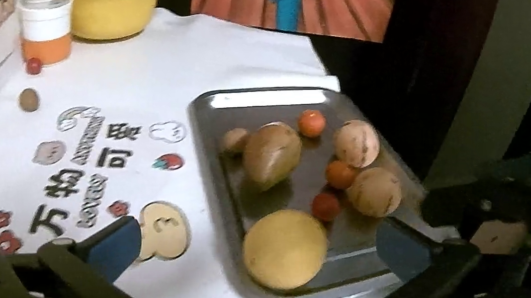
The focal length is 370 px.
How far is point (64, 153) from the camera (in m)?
0.341
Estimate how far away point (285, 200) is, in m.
0.339
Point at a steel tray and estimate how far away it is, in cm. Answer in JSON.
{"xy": [259, 98], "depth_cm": 47.8}
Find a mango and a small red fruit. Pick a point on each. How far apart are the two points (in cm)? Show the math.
Mango: pixel (271, 154), depth ≈ 32.7 cm
Small red fruit: pixel (32, 66), depth ≈ 45.6 cm
Gap in the image plane ≈ 35.7 cm
Depth gap = 45.6 - 32.7 = 12.9 cm
Straight-line distance = √(gap in the image plane² + depth gap²) = √(35.7² + 12.9²) = 38.0 cm
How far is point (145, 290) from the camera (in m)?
0.238
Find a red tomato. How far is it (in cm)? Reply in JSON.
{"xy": [326, 206], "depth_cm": 31.6}
